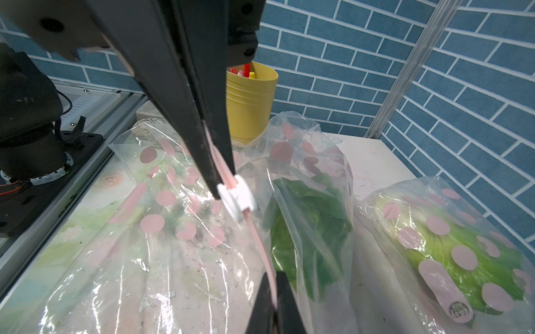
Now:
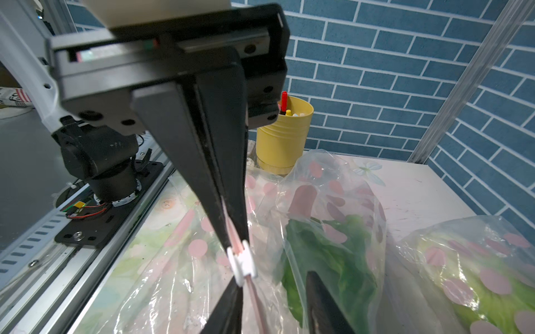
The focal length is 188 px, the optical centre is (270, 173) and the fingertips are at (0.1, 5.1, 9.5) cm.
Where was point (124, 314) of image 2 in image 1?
[54, 305]
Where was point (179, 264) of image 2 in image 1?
[130, 243]
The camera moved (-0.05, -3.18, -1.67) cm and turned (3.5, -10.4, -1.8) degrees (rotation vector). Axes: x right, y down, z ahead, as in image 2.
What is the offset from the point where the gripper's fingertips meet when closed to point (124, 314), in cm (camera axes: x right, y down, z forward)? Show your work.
In image 1: (54, 305)
Lens distortion: small, but non-square pixels can throw off triangulation
Depth ~ 23.1 cm
Right of the camera ~ -18.0 cm
Down from the camera ~ 16.2 cm
Offset = (right, down, depth) - fingertips = (-18.0, 16.2, 23.1) - (0.1, 5.1, 9.5) = (-18.1, 11.1, 13.6) cm
Between the fingers? no
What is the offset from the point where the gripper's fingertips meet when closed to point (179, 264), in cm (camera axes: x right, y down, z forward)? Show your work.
In image 1: (130, 243)
Lens distortion: small, but non-square pixels can throw off triangulation
Depth ~ 28.0 cm
Right of the camera ~ -13.5 cm
Down from the camera ~ 12.7 cm
Offset = (right, down, depth) - fingertips = (-13.5, 12.7, 28.0) - (0.1, 5.1, 9.5) = (-13.6, 7.6, 18.5) cm
Between the fingers? no
